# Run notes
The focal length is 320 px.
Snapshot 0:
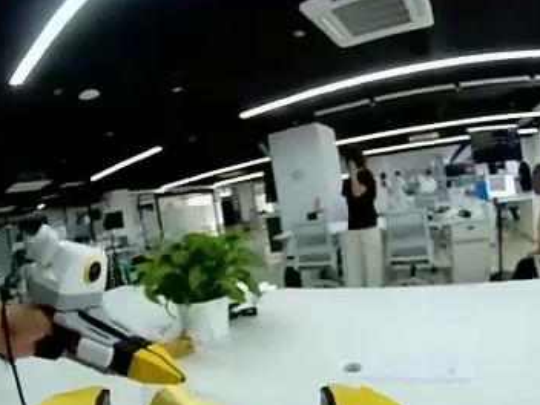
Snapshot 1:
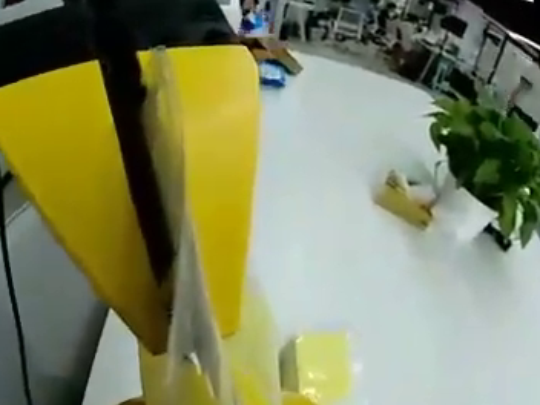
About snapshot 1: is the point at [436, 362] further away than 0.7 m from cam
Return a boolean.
false
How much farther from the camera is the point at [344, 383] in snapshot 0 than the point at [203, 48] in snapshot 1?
0.49 m
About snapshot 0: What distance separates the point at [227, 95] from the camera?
4.17 m
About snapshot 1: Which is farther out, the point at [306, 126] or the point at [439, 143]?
the point at [306, 126]
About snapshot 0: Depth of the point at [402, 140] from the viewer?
6.11 m
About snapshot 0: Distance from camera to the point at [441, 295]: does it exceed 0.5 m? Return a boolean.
true
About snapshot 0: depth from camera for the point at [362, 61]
3.70 m
